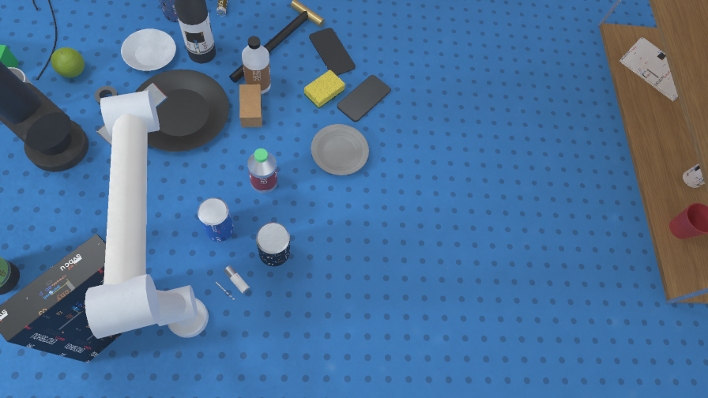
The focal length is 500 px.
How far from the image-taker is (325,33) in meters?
1.475

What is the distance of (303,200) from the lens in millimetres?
1266

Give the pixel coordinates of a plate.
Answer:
(187, 110)

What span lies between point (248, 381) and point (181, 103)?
2.393 ft

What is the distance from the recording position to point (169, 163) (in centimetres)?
126.6

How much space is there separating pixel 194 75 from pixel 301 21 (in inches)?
13.80

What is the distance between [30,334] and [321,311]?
0.573 m

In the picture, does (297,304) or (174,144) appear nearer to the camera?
(297,304)

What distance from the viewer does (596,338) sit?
1211 millimetres

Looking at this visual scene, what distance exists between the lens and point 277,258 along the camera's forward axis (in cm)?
113.3

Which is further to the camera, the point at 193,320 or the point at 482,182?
the point at 482,182

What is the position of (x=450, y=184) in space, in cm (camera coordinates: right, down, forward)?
(25.7, -3.9, 133.3)

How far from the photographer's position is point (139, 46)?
4.555 feet

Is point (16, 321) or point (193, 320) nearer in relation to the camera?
point (16, 321)

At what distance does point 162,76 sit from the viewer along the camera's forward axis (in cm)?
134.5

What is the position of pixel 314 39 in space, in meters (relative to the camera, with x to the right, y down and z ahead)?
(-0.116, -0.466, 1.462)

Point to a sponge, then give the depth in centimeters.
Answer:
(324, 88), 136.9 centimeters

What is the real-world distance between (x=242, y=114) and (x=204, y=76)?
181mm

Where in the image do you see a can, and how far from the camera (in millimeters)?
(273, 244), 1098 millimeters

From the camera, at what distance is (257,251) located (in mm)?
1201
